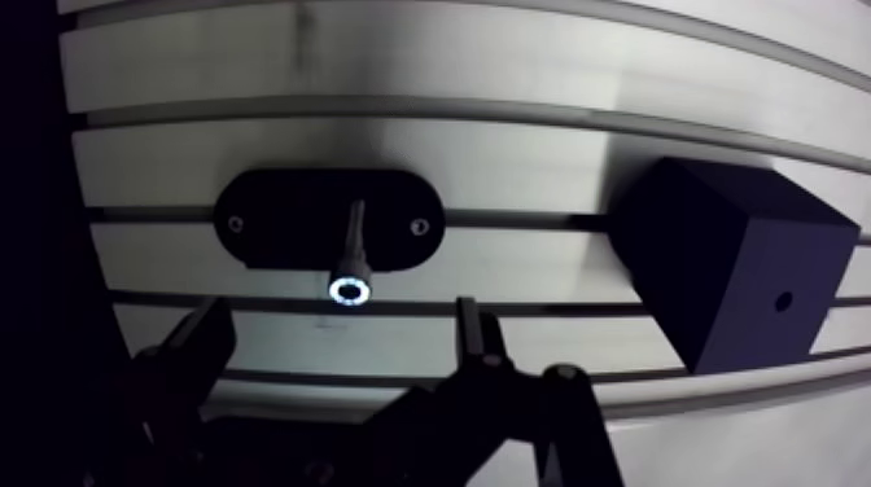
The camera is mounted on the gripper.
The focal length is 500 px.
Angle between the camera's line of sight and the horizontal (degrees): 63
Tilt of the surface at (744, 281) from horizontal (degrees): 1
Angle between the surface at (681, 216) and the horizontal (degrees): 84
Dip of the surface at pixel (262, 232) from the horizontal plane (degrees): 4
